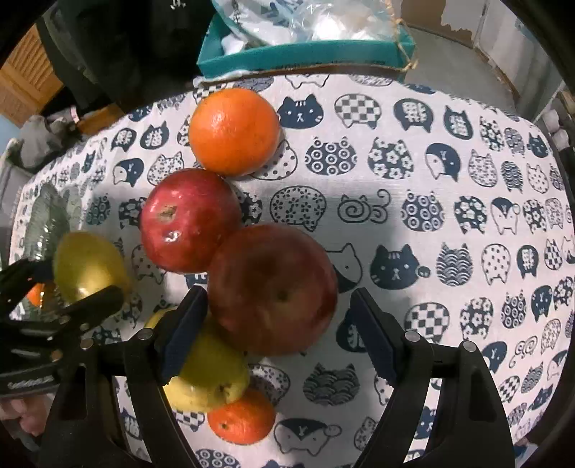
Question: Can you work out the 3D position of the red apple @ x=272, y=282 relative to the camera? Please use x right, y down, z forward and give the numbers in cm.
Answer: -0.2, 2.2, 9.7

